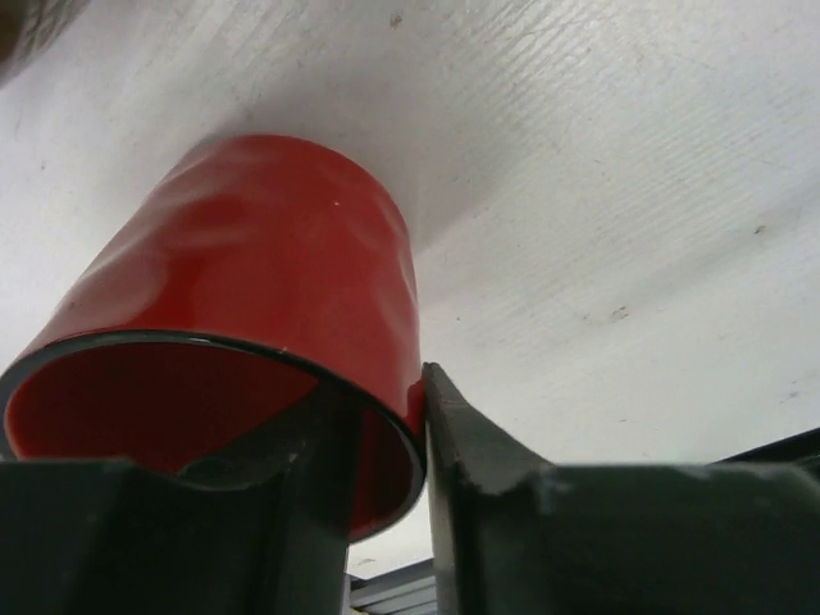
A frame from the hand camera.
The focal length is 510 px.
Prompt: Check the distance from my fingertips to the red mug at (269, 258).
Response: 65 millimeters

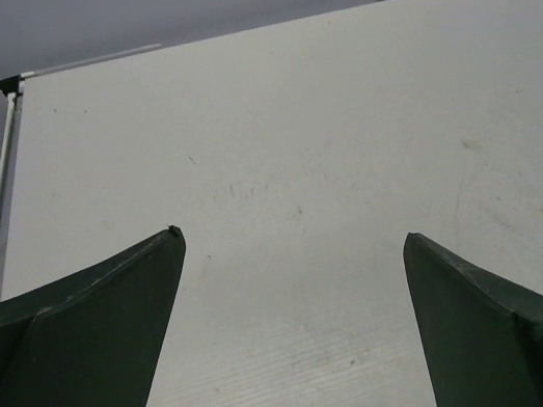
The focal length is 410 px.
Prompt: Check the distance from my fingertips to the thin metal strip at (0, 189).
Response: 443 millimeters

